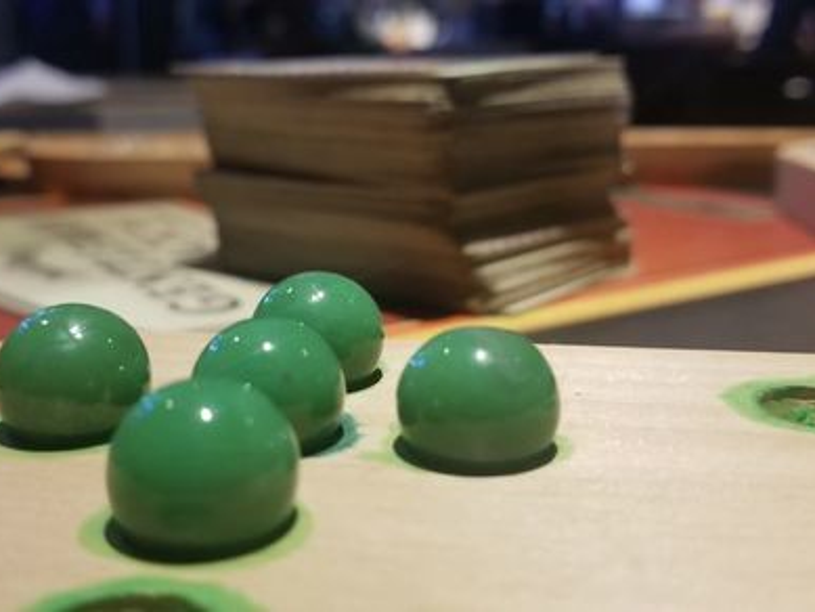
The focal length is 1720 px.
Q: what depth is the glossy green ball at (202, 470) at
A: Approx. 14.1cm.
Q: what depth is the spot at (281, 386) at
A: Approx. 15.9cm.
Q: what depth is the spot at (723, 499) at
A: Approx. 15.2cm.
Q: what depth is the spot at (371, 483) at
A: Approx. 15.6cm.
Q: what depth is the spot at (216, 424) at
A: Approx. 14.2cm.
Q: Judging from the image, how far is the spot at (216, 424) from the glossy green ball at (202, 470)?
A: Approx. 0.4cm.
